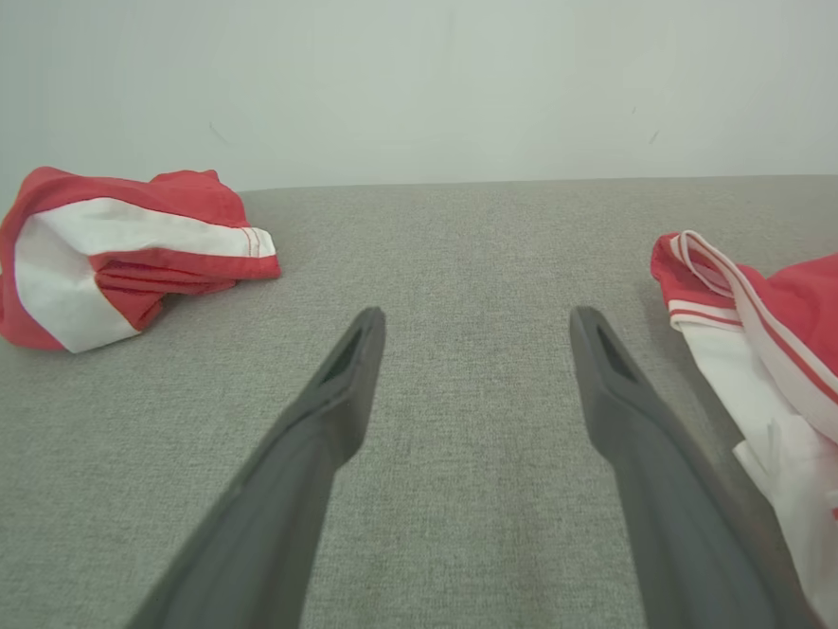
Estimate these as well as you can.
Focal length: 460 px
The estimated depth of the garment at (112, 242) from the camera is 25 centimeters.
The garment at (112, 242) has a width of 9 centimeters.
